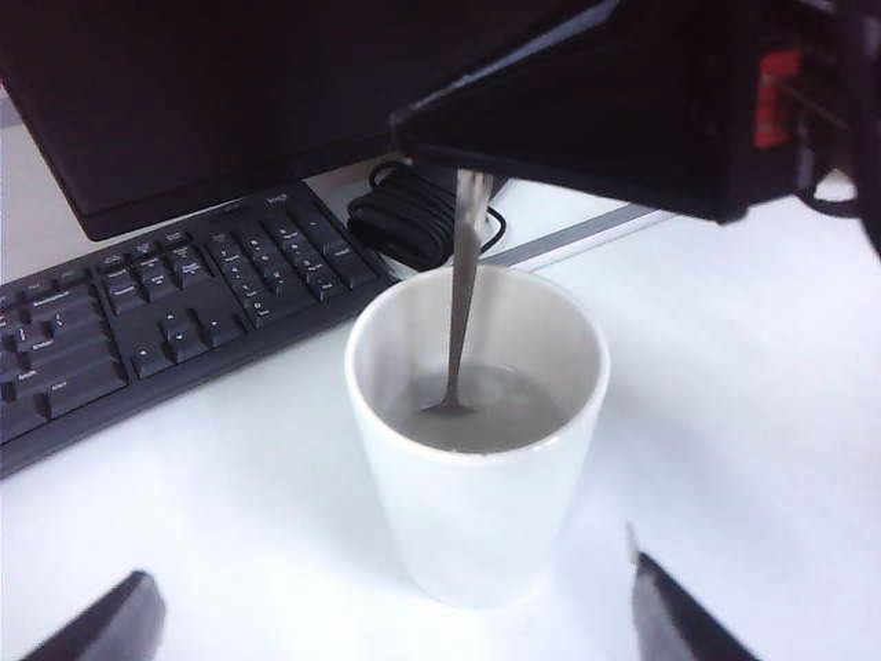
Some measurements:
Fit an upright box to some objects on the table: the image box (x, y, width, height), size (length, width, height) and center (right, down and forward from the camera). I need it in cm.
white cup: [344, 266, 266, 341], [8.1, 8.0, 12.5], [1.3, 5.0, 24.2] cm

